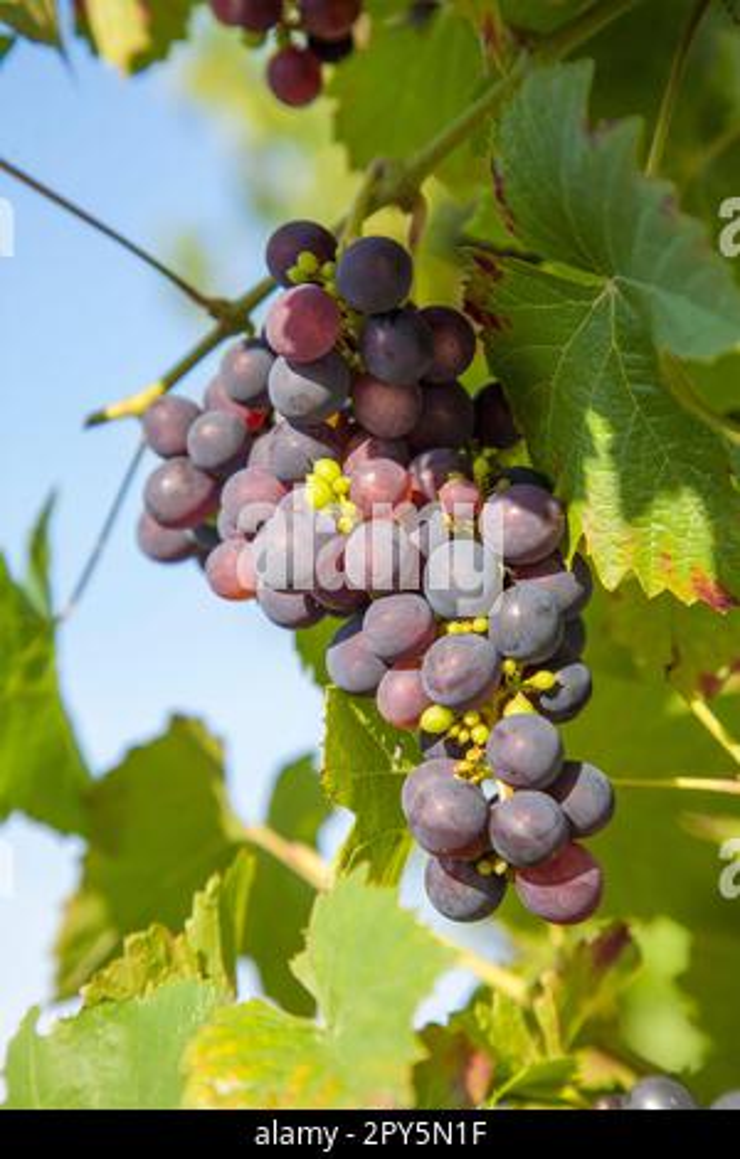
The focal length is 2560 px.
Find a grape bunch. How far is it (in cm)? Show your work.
Pixel: (400, 558)
Edge pixels: (267, 247), (578, 918)
Apparent span = sqrt((578 - 267)^2 + (918 - 247)^2) = 740 px
Real span: about 15.4 cm
Depth = focal length * real span / apparent span = 2560 * 15.4 / 740 = 53.3 cm
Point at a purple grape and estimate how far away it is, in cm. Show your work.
Pixel: (563, 886)
Edge pixels: (521, 901), (600, 874)
Apparent span = sqrt((600 - 521)^2 + (901 - 874)^2) = 83 px
Real span: about 1.7 cm
Depth = focal length * real span / apparent span = 2560 * 1.7 / 83 = 52.4 cm
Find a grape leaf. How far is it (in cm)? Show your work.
Pixel: (146, 847)
Edge pixels: (65, 995), (208, 736)
Apparent span = sqrt((208 - 65)^2 + (995 - 736)^2) = 296 px
Real span: about 8.6 cm
Depth = focal length * real span / apparent span = 2560 * 8.6 / 296 = 74.4 cm
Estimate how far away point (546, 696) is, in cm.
52.9
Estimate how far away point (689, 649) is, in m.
0.602
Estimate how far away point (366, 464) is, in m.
0.537
